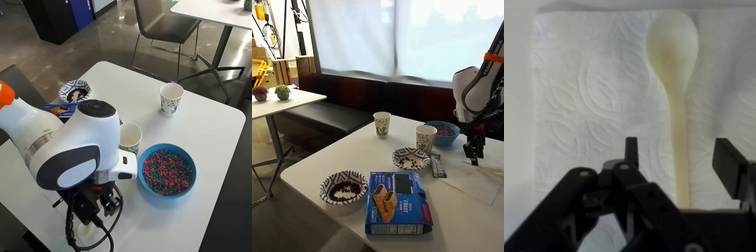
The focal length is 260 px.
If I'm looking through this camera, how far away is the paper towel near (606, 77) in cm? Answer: 18.5 centimetres
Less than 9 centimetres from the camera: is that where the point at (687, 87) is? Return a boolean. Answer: False
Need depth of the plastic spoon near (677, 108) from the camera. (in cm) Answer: 18.1 centimetres
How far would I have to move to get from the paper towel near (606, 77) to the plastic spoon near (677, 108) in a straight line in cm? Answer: 5.6 centimetres
